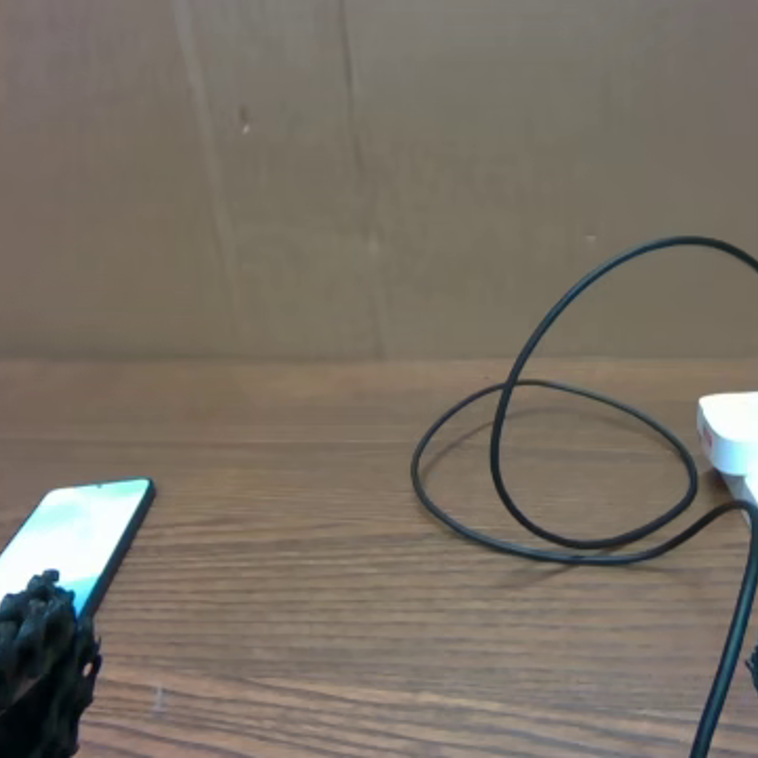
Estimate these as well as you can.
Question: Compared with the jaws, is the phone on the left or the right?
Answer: To grasp the phone, the jaws have to slide left.

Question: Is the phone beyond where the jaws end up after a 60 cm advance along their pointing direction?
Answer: No

